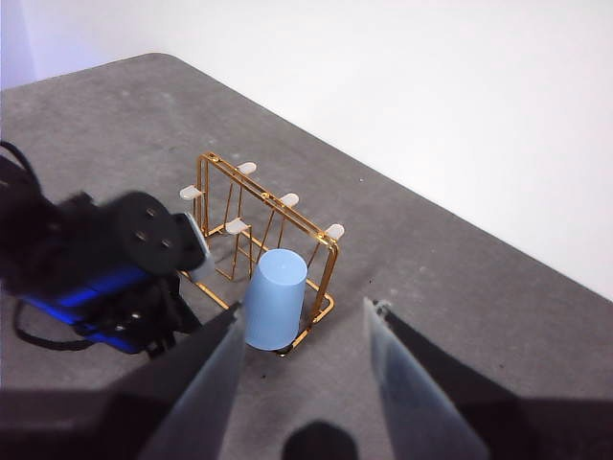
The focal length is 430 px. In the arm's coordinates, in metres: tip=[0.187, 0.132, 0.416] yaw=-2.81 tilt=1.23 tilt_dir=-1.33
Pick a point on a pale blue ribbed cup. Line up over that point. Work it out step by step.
Pale blue ribbed cup: pixel (273, 299)
Going straight down, the gripper lands: below the image
Gap right in the image: about 0.024 m
Gap up in the image: about 0.221 m
Image right, in the arm's axes = (cos(yaw), sin(yaw)) = (cos(-2.81), sin(-2.81)) = (-0.946, -0.326)
Image up, in the arm's axes = (-sin(yaw), cos(yaw)) = (0.326, -0.946)
Move = gap right * image right + gap up * image up = 0.024 * (-0.946, -0.326) + 0.221 * (0.326, -0.946) = (0.049, -0.217) m
Goal = tip + move = (0.187, 0.132) + (0.049, -0.217) = (0.236, -0.085) m
Distance to move = sqrt(0.049^2 + (-0.217)^2) = 0.222 m
Lined up to begin with (within 0.02 m)? 0.222 >= 0.02, so no
